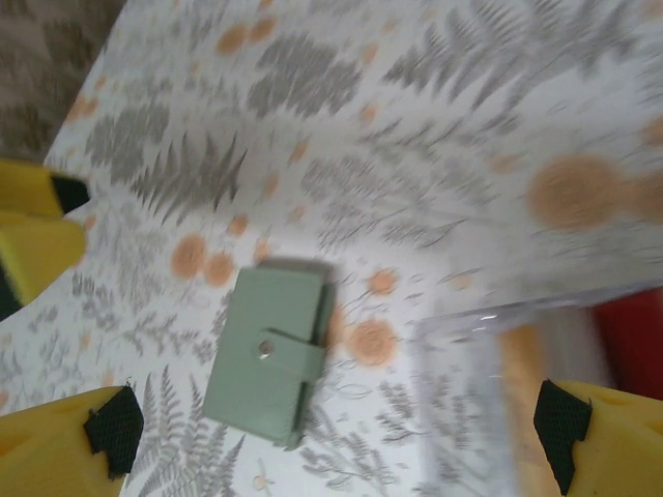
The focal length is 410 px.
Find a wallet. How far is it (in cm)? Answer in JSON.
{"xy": [270, 354], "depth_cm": 25.2}
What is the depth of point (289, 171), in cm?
32.6
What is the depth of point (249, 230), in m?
0.326
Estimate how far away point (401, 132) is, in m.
0.287
